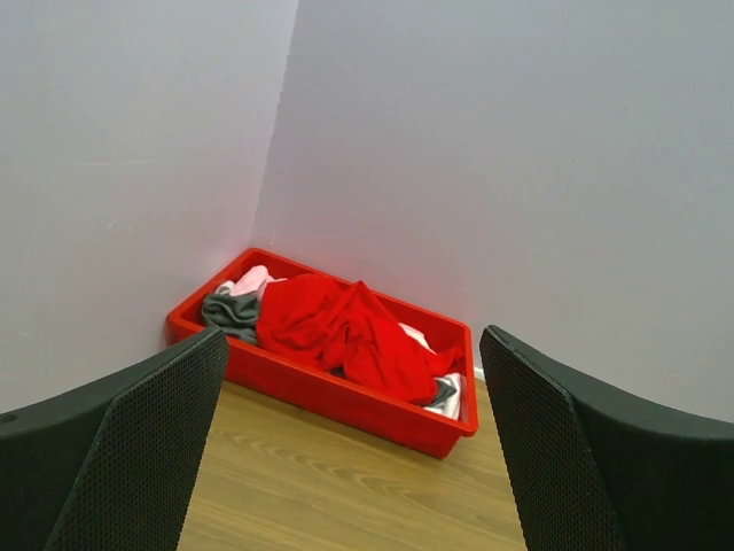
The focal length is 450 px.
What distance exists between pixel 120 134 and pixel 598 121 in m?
0.644

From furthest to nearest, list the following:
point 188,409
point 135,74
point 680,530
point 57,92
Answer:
point 135,74
point 57,92
point 188,409
point 680,530

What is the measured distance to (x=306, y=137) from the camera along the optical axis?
0.755 metres

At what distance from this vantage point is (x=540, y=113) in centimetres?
68.5

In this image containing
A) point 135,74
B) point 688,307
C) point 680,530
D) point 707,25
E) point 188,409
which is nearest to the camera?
point 680,530

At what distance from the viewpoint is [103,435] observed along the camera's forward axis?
8.2 cm

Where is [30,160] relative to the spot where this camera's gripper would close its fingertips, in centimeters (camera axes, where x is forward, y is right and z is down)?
(15.0, -22.3, -10.0)

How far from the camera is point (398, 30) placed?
671 millimetres

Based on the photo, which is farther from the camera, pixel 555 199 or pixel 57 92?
pixel 555 199

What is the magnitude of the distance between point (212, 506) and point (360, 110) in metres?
0.592

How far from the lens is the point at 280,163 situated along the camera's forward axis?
30.74 inches

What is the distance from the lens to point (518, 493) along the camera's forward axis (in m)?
0.115

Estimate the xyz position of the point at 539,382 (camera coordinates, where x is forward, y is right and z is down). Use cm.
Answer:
(10.0, 3.8, 2.3)

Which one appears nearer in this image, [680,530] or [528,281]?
[680,530]

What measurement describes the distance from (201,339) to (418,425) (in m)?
0.509

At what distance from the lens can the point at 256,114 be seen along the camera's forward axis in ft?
2.167

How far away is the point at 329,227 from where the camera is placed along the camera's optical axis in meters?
0.814

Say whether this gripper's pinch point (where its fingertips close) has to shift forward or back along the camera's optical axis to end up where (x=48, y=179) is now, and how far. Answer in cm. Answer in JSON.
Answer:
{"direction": "forward", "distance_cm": 17.1}

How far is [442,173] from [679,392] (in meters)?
0.605

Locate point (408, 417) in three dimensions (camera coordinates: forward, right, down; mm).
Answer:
(592, 51, 180)

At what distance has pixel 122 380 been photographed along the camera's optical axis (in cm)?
9.8

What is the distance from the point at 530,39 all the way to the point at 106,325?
67.1 centimetres

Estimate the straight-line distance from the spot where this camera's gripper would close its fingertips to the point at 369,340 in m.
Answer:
0.551

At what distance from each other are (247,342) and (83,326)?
8.22 inches

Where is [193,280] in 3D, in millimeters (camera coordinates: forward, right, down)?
(644, -254, 0)

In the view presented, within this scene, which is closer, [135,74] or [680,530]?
[680,530]

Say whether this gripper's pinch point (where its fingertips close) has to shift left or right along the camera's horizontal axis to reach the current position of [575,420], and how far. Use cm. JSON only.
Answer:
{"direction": "right", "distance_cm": 4.4}
